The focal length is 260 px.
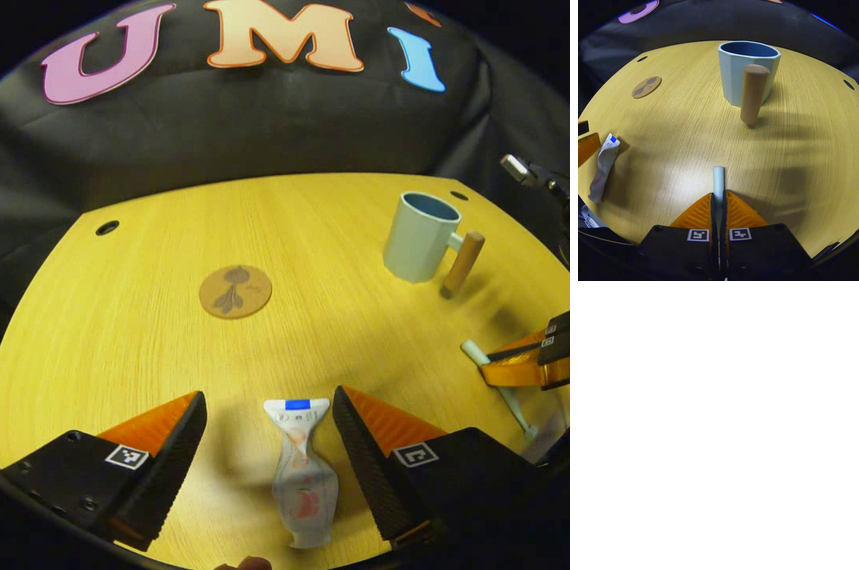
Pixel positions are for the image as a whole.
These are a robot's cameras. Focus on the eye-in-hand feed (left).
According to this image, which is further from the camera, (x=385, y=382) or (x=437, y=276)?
(x=437, y=276)

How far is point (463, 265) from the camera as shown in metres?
0.21

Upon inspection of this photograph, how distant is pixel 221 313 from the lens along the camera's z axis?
0.774ft

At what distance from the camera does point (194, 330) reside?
22.6 cm

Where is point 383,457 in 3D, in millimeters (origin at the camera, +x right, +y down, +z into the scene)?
(39, 73, 69)

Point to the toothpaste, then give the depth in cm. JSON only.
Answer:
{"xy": [300, 467], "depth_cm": 12.0}

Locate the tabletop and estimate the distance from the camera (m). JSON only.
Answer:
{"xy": [317, 331], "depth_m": 0.222}

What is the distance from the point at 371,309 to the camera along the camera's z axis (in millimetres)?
246

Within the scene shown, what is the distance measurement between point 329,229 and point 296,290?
148mm

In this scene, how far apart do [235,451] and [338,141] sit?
61.5cm

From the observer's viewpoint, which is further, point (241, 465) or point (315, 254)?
point (315, 254)

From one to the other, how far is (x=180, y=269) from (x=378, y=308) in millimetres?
233

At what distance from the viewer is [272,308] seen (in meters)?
0.24

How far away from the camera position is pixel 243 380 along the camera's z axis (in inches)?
7.50

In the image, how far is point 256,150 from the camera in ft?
1.57

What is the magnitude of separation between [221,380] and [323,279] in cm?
16.2

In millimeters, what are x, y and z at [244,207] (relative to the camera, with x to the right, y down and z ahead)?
(-69, -152, 415)

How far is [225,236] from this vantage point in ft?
1.12
